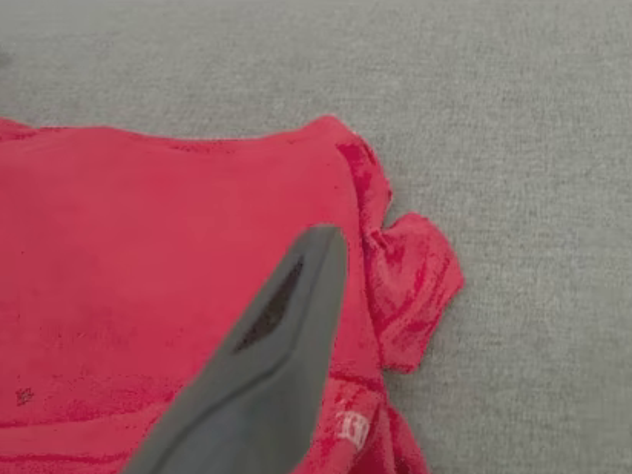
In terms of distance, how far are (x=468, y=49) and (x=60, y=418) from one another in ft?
0.686

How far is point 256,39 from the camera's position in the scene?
362mm

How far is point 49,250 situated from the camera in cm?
28.7

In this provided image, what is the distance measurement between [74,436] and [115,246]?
64mm

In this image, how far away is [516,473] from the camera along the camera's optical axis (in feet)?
0.687

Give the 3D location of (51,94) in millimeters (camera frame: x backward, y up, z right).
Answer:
(-359, 64, -114)

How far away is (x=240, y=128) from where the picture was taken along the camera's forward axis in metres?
0.317

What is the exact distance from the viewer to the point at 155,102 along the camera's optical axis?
0.340m

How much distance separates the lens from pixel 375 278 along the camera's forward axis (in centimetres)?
23.7

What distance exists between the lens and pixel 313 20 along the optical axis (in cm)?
36.8

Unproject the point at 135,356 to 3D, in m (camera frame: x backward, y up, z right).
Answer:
(-0.254, -0.035, -0.052)

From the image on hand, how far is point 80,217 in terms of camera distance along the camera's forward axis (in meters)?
0.291

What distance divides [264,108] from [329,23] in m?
0.069

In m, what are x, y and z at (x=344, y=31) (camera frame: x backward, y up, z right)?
(-0.358, 0.097, 0.013)

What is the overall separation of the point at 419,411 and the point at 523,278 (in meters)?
0.054

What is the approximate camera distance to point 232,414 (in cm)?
8.1
